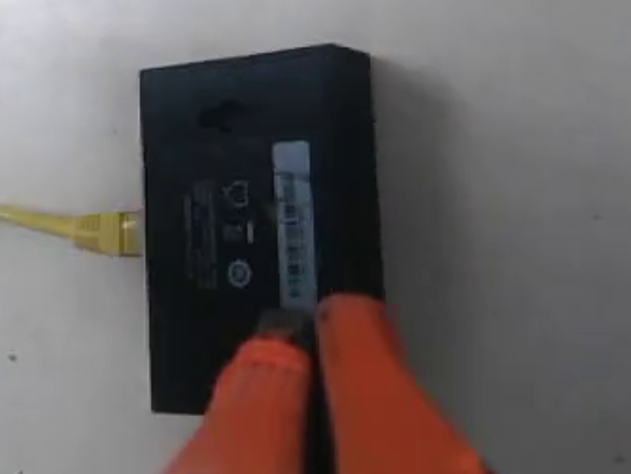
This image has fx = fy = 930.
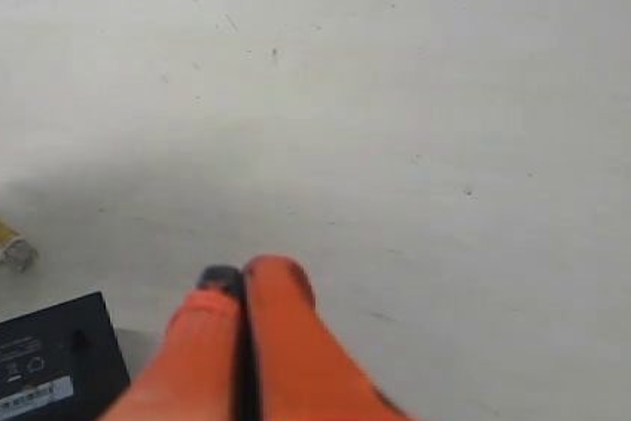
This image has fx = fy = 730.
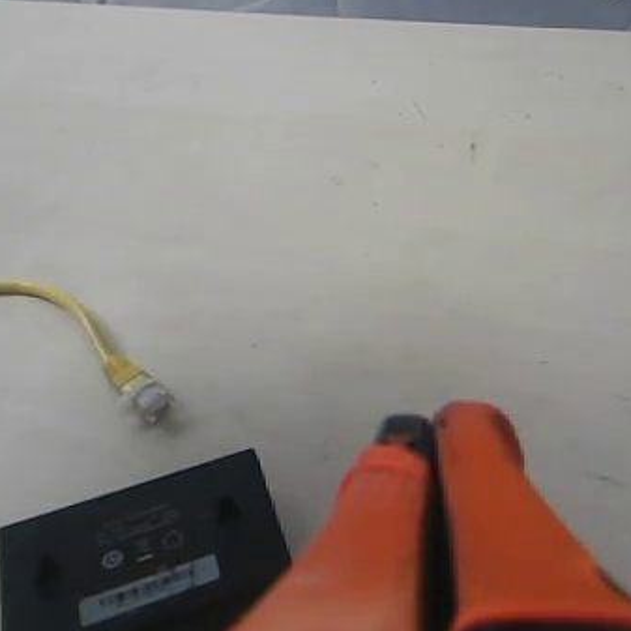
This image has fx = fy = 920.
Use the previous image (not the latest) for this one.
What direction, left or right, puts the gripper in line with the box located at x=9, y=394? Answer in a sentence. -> Relative to my fingers, the box located at x=9, y=394 is on my left.
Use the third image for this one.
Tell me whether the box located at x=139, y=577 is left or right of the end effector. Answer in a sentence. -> The box located at x=139, y=577 is positioned to the gripper's left.
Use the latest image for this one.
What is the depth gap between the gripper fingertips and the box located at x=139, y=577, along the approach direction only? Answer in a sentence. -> The remaining forward travel before the fingers are even with the box located at x=139, y=577 is 12.8 cm.
